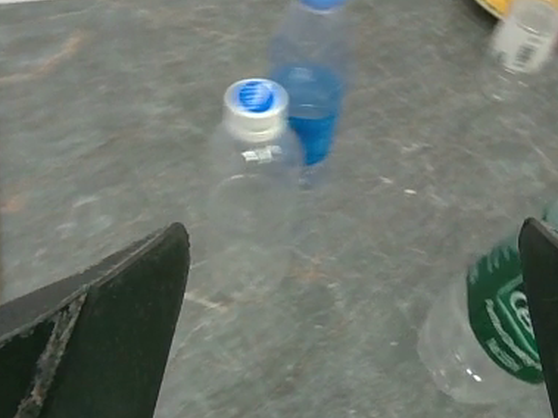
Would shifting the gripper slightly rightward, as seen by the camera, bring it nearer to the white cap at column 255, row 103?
no
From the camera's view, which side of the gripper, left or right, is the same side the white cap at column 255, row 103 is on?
left
